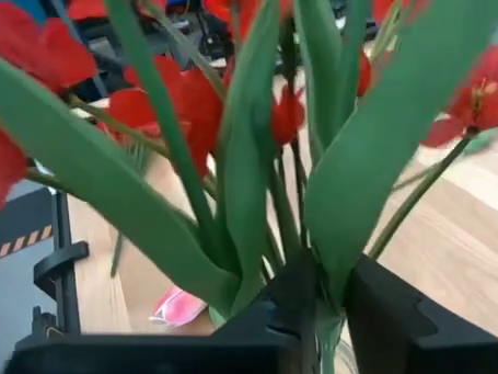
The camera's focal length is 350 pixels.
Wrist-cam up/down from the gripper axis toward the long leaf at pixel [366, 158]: Up.
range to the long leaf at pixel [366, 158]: 3 in.
